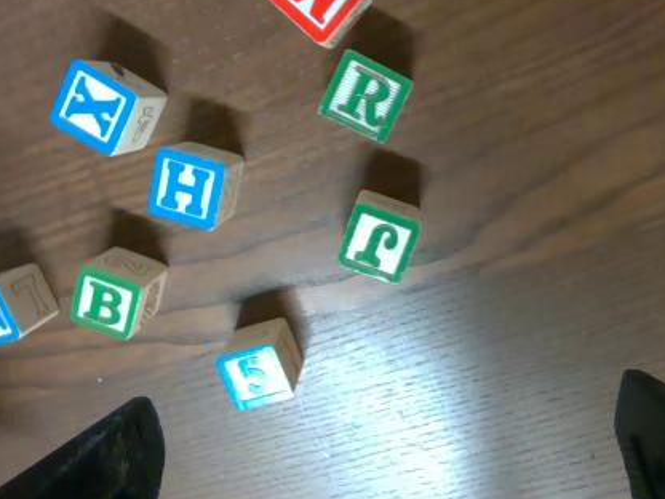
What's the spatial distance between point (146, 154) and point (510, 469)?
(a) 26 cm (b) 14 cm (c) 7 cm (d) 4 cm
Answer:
(a)
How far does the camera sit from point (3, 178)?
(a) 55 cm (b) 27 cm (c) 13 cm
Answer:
(b)
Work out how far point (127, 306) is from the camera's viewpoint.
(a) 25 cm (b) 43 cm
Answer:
(a)
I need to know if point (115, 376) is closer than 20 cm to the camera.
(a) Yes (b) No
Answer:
(b)
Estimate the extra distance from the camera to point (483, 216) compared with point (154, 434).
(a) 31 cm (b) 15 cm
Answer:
(b)
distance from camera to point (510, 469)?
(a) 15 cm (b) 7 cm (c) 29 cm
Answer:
(c)
